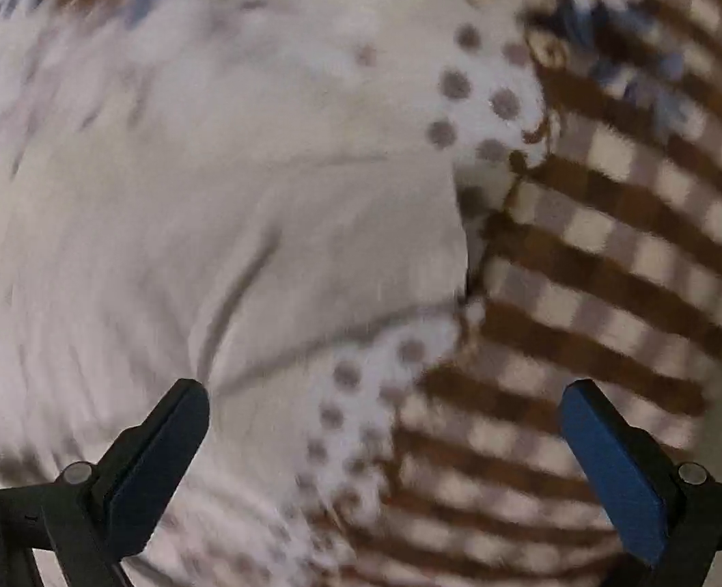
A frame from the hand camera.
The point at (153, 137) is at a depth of 17.6 cm.
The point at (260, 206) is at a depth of 17.2 cm.
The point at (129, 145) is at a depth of 17.8 cm.
